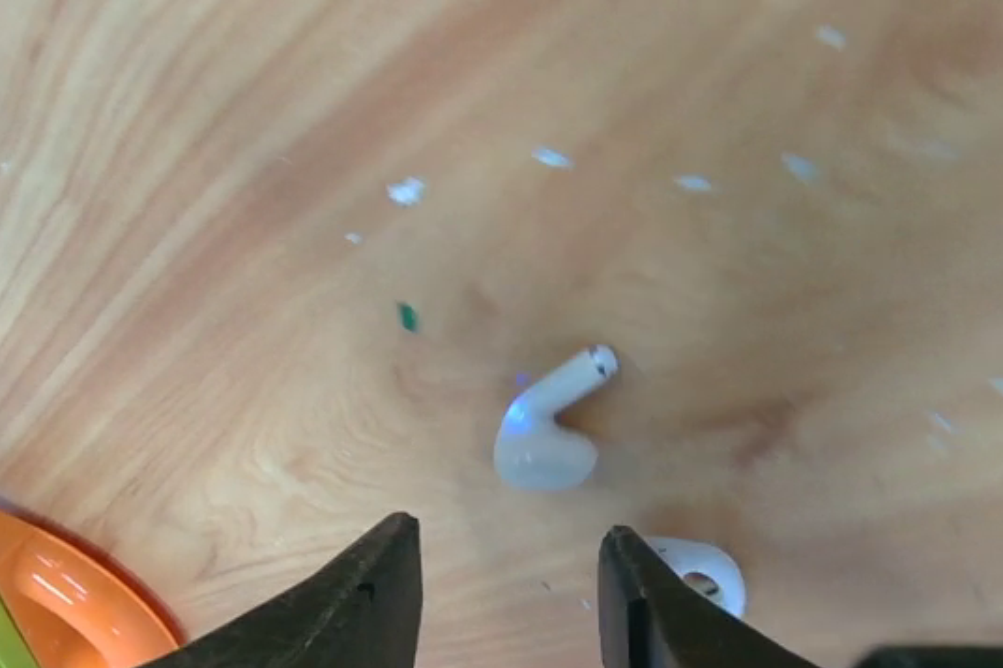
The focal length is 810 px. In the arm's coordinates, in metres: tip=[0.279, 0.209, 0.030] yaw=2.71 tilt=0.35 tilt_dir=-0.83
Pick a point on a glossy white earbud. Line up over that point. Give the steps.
Glossy white earbud: pixel (543, 457)
Going straight down, the gripper lands at: (532, 487)
Gap right in the picture ≈ 0.003 m
Gap up in the picture ≈ 0.010 m
Picture right, in the arm's axes = (cos(yaw), sin(yaw)) = (cos(2.71), sin(2.71)) = (-0.908, 0.418)
Picture up, in the arm's axes = (-sin(yaw), cos(yaw)) = (-0.418, -0.908)
Move = gap right × picture right + gap up × picture up = 0.003 × (-0.908, 0.418) + 0.010 × (-0.418, -0.908) = (-0.007, -0.008) m
Goal = tip + move = (0.279, 0.209) + (-0.007, -0.008) = (0.272, 0.201) m
Distance to move = √((-0.007)² + (-0.008)²) = 0.011 m
Lined up before moving (within 0.02 m)? 0.011 < 0.02, so yes
